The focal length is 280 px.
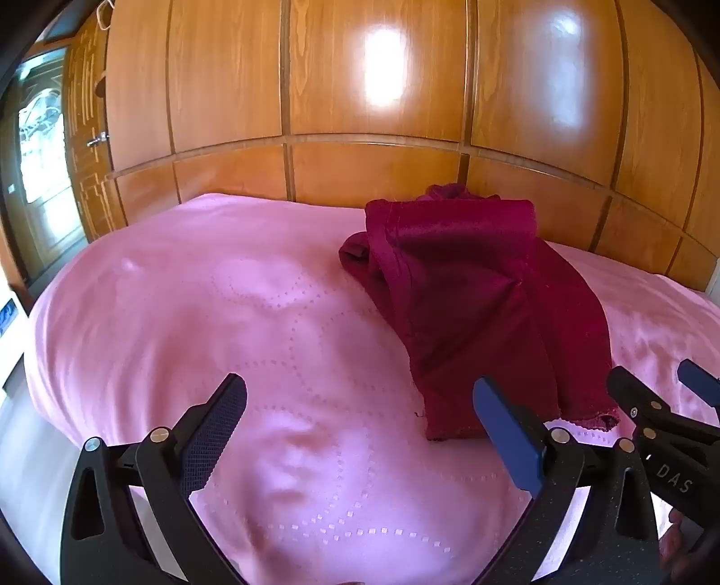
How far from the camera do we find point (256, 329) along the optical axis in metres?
0.247

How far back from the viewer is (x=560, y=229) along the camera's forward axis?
48.5 centimetres

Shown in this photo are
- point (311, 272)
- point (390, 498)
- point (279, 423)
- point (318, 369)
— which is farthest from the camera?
point (311, 272)

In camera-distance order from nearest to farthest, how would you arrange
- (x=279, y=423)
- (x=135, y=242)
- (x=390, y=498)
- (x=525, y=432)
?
1. (x=525, y=432)
2. (x=390, y=498)
3. (x=279, y=423)
4. (x=135, y=242)

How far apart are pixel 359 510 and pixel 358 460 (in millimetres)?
36

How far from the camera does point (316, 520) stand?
0.121 meters

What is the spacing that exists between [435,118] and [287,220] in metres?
0.336

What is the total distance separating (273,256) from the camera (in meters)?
0.351

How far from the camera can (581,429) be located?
151 mm

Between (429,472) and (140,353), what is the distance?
0.278 metres

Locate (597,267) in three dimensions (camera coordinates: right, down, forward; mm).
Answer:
(447, -59, 382)

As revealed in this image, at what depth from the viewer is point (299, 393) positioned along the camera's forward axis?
19.5 cm

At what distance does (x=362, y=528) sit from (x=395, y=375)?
0.122 m

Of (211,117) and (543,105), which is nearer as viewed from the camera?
(543,105)

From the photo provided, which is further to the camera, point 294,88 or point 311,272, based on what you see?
point 294,88

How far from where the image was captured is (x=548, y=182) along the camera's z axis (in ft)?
1.437

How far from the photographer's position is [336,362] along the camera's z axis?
0.221 m

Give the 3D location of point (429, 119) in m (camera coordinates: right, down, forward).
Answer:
(0.125, -0.334, 0.427)

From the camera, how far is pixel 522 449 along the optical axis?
6.1 centimetres

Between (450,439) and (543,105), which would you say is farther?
(543,105)

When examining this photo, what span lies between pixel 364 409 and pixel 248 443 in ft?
0.287

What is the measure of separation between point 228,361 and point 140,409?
98mm

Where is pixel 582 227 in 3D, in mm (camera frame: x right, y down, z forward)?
(500, -160, 464)
